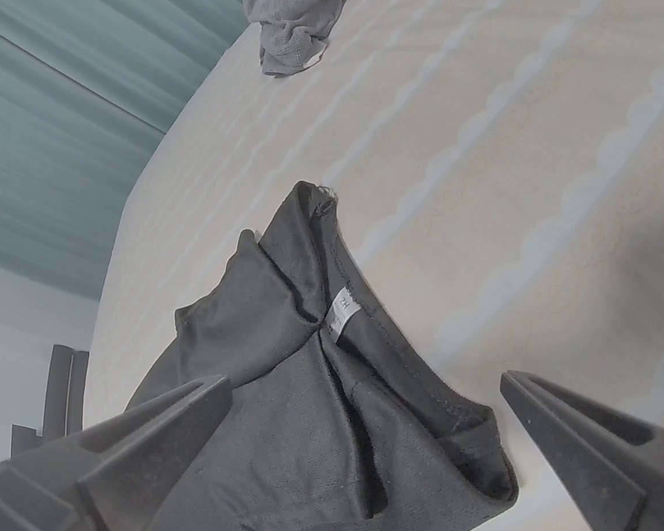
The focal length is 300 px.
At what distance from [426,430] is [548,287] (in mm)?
80

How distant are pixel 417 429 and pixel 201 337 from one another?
8.53 inches

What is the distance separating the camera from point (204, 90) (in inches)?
35.88

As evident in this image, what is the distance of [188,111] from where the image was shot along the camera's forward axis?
949 mm

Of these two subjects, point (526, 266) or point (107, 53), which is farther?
point (107, 53)

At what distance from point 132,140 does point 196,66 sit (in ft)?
1.798

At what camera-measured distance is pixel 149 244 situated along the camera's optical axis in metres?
0.579

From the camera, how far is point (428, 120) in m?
0.178

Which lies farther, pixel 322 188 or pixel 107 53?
pixel 107 53

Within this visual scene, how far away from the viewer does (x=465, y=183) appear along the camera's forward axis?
0.148 metres

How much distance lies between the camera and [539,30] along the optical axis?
0.428 ft

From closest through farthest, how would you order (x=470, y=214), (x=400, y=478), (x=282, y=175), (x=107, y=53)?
(x=400, y=478), (x=470, y=214), (x=282, y=175), (x=107, y=53)

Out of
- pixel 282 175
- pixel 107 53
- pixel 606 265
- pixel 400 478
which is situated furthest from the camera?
pixel 107 53

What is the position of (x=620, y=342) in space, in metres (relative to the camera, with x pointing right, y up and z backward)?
(0.107, -0.033, -0.081)

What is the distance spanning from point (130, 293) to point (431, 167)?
0.657 meters

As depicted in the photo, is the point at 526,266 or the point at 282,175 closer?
the point at 526,266

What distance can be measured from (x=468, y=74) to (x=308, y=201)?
14.7 centimetres

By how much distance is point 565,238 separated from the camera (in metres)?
0.105

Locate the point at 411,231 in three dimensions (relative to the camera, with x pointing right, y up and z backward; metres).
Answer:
(0.045, 0.019, -0.164)

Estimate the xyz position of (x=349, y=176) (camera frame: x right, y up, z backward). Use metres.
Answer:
(0.013, 0.066, -0.214)

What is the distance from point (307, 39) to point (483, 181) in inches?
12.26

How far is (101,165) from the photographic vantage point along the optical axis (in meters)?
1.428

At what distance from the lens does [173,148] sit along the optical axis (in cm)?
84.4
